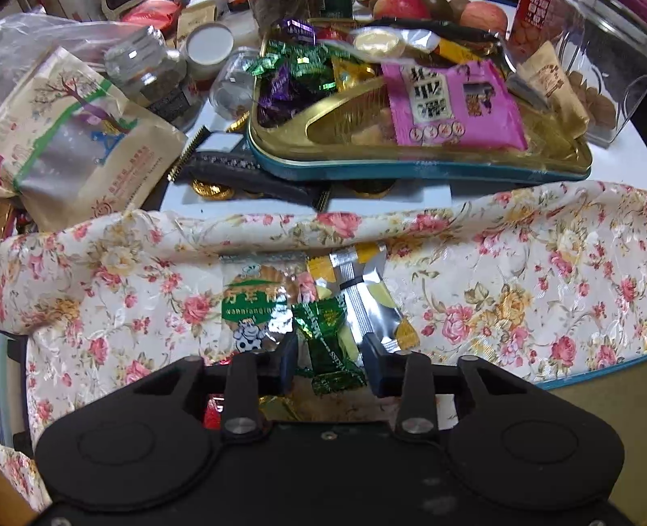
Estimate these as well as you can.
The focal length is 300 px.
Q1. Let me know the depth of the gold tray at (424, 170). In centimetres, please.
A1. About 18.8 centimeters.

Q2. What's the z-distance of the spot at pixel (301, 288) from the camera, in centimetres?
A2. About 19.3 centimeters.

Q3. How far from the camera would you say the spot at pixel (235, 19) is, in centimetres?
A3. About 33.9 centimeters.

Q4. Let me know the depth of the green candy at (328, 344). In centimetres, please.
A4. About 17.2 centimeters.

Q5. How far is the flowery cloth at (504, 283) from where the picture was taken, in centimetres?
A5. About 19.2 centimeters.

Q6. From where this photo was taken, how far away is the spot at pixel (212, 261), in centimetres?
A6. About 21.2 centimeters.

